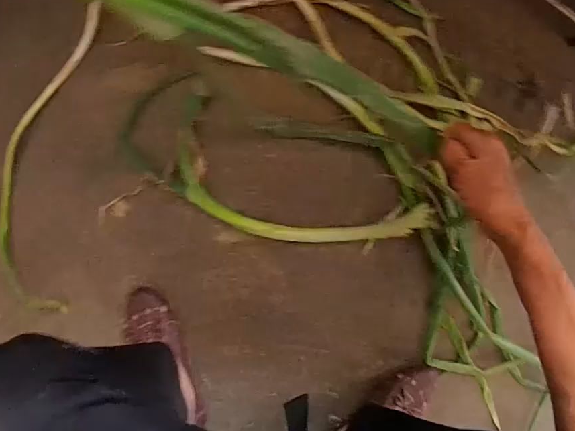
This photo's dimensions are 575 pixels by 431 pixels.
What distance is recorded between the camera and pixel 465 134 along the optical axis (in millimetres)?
332

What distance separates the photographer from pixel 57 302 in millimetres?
550

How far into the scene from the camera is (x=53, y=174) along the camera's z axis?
538 millimetres

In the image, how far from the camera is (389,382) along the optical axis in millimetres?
546

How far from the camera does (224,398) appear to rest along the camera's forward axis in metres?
0.554

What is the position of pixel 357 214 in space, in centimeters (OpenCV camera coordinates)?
(9.0, -0.3, 52.7)

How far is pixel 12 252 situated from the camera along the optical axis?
1.799ft

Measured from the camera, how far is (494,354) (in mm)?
532

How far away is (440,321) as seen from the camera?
53.6 cm

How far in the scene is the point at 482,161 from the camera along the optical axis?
308 millimetres
